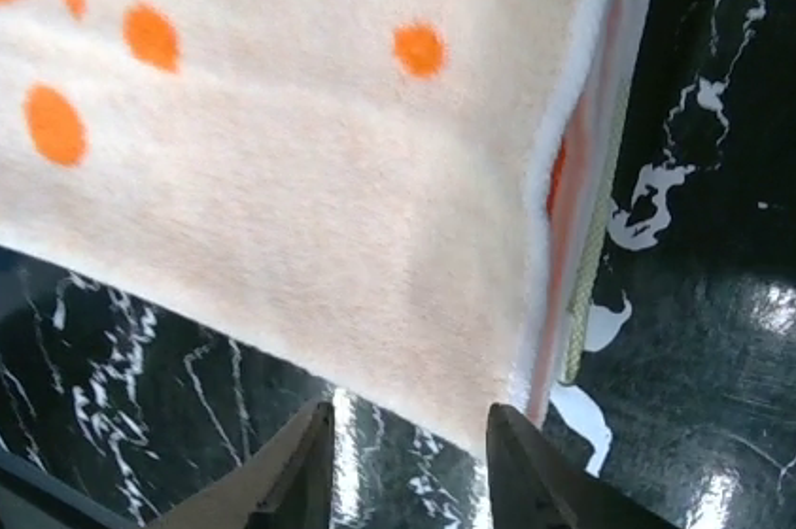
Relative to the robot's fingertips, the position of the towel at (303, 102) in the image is higher.
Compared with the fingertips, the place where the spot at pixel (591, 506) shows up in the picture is lower.
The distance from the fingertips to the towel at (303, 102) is 8 cm.
